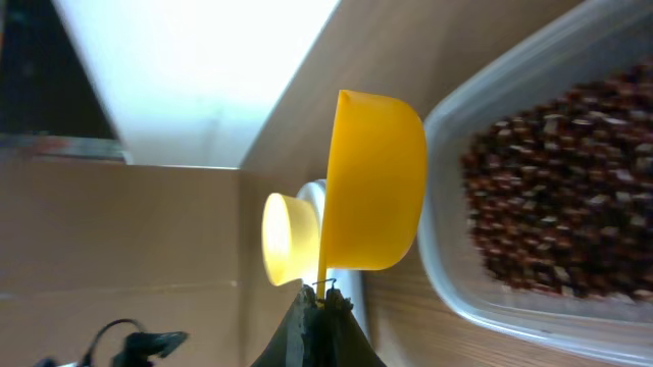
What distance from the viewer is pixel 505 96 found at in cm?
16.0

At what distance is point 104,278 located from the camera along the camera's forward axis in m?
1.026

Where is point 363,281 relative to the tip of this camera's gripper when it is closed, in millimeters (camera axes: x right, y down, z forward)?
(47, 82, 296)

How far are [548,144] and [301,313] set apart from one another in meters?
0.151

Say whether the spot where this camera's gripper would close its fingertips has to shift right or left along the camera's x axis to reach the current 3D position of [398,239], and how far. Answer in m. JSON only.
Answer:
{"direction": "right", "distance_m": 0.023}

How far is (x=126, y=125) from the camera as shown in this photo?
0.847 m

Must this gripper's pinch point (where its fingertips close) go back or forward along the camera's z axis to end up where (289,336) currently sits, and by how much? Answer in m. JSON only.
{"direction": "back", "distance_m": 0.030}

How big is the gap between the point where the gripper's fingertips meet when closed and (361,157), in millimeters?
44

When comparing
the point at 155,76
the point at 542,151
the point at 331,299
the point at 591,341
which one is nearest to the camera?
the point at 331,299

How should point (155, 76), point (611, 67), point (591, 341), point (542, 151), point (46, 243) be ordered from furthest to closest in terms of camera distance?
point (46, 243), point (155, 76), point (542, 151), point (611, 67), point (591, 341)

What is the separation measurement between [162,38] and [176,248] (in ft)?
2.511

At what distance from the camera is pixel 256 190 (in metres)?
0.950

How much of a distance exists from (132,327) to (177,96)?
760 millimetres

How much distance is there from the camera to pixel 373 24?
40.0 cm

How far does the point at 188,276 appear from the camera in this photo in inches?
43.78

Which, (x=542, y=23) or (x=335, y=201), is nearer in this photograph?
(x=335, y=201)

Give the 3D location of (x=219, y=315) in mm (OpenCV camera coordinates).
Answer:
(-355, 454, 1128)

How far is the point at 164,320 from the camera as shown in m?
1.061

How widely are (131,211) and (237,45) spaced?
78.2 cm

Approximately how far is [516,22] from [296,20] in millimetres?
375

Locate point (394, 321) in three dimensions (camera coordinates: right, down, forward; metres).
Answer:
(0.071, 0.140, 0.334)

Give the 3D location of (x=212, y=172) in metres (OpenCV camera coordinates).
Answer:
(-0.406, -0.037, 1.212)

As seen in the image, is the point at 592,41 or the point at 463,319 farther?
the point at 463,319

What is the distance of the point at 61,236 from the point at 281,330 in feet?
4.051

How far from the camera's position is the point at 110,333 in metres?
1.000

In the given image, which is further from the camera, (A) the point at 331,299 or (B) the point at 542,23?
(B) the point at 542,23

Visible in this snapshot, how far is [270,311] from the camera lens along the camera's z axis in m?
0.755
